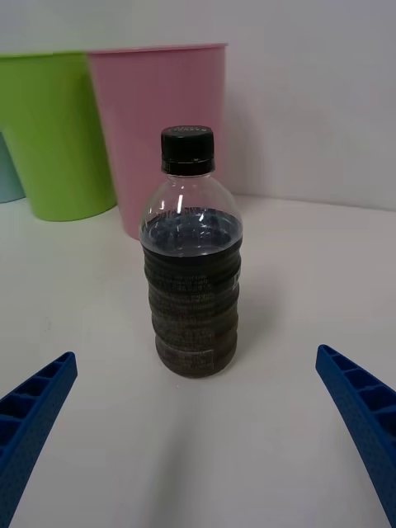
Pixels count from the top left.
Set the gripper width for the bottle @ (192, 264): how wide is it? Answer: The real width of the bottle @ (192, 264) is roughly 0.062 m.
